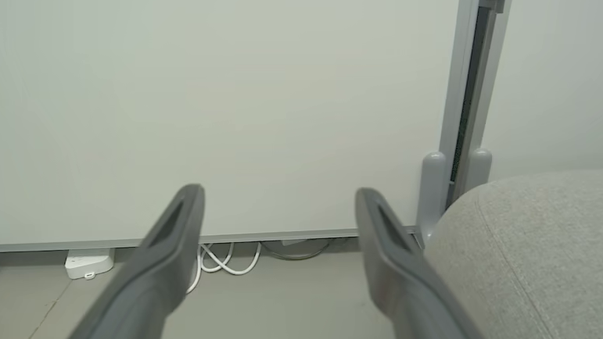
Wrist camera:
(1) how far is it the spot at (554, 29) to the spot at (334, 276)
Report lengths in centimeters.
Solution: Around 56.0 centimeters, point to point.
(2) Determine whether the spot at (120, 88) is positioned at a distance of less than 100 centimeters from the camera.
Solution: yes
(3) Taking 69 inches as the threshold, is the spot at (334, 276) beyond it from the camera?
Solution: no
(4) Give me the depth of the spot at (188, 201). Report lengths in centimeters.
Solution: I'd estimate 9.2 centimeters.
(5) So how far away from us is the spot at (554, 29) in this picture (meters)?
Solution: Around 0.579 meters.
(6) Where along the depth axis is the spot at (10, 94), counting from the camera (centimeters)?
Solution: Somewhere near 60.3 centimeters.
